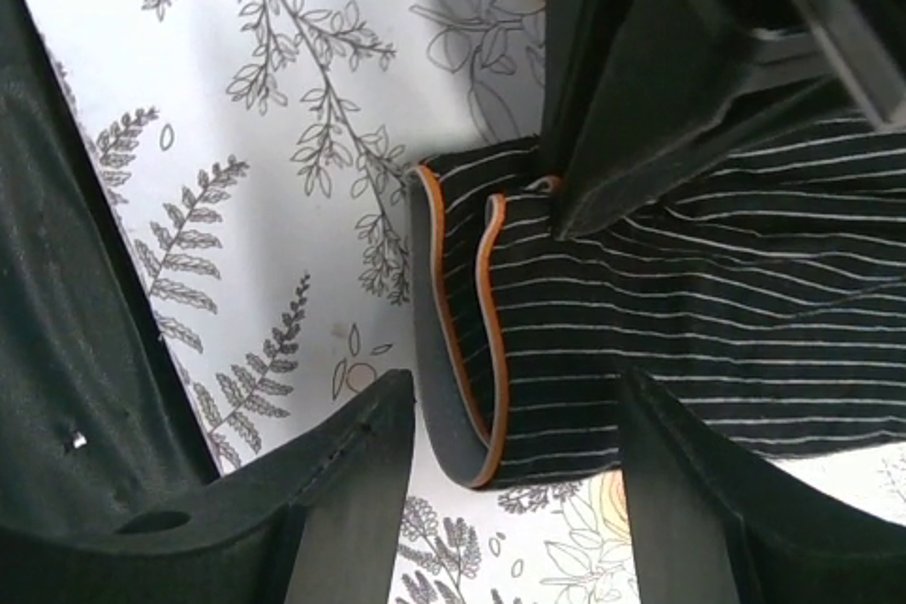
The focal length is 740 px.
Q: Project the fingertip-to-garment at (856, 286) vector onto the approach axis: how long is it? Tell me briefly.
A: Roughly 3.9 cm.
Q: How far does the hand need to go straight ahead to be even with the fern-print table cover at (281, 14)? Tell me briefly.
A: The fern-print table cover: 6.1 cm.
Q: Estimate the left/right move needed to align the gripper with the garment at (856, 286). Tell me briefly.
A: From here, 8.5 cm to the right.
